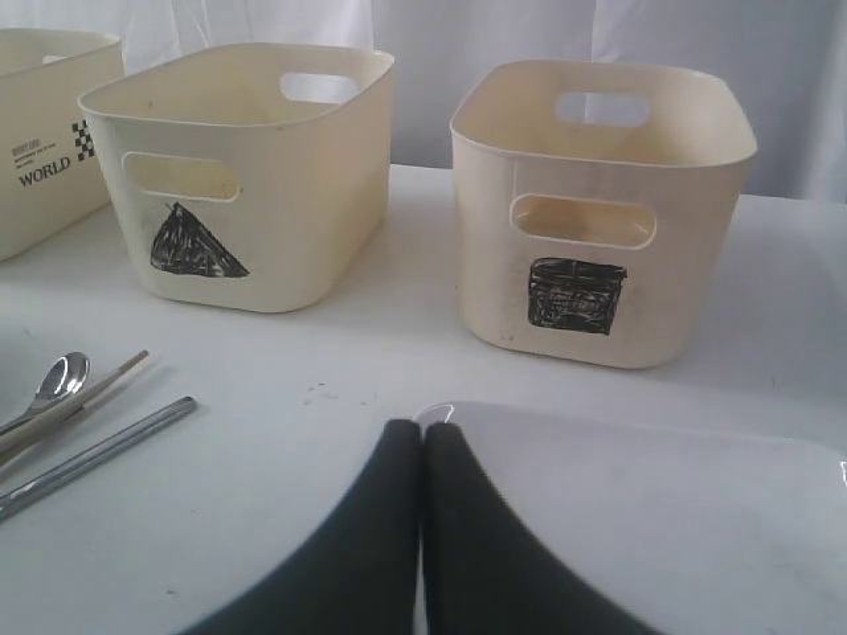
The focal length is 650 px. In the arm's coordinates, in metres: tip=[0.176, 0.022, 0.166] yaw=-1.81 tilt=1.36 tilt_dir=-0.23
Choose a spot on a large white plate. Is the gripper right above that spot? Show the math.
Large white plate: pixel (687, 516)
Spot straight below the gripper: below the image
Error right in the image ~ 0.130 m
Error up in the image ~ 0.134 m
Image right, in the arm's axes = (cos(yaw), sin(yaw)) = (cos(-1.81), sin(-1.81)) = (-0.237, -0.972)
Image up, in the arm's axes = (-sin(yaw), cos(yaw)) = (0.972, -0.237)
Move = error right * image right + error up * image up = 0.130 * (-0.237, -0.972) + 0.134 * (0.972, -0.237) = (0.099, -0.158) m
New position = tip + move = (0.176, 0.022) + (0.099, -0.158) = (0.275, -0.136) m
Distance to move = sqrt(0.099**2 + (-0.158)**2) = 0.186 m
Lined up (within 0.02 m)? 0.186 >= 0.02, so no
